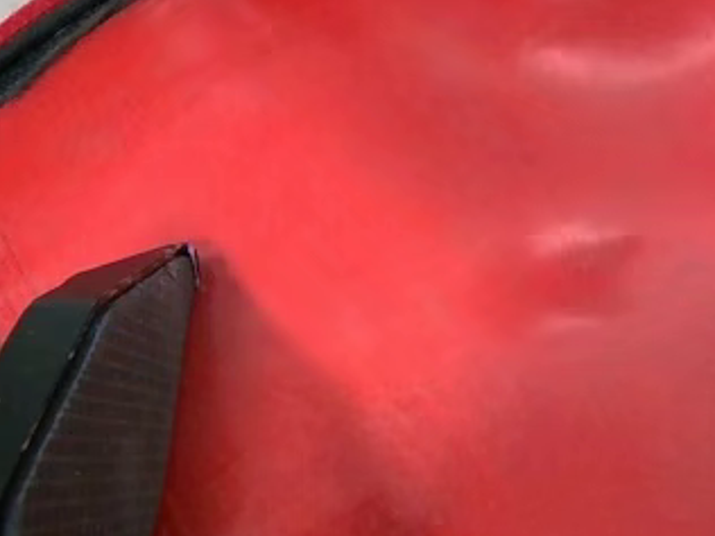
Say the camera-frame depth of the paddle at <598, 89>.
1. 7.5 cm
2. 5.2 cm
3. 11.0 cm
3
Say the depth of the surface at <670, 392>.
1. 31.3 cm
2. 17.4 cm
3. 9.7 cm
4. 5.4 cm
3
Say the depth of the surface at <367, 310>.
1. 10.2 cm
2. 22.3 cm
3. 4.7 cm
1
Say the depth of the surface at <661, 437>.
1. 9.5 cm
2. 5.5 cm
1
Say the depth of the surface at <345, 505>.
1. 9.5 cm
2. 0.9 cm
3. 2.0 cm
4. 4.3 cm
1
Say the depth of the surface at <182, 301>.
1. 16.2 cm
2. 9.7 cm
2
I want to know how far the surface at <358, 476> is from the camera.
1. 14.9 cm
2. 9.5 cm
2
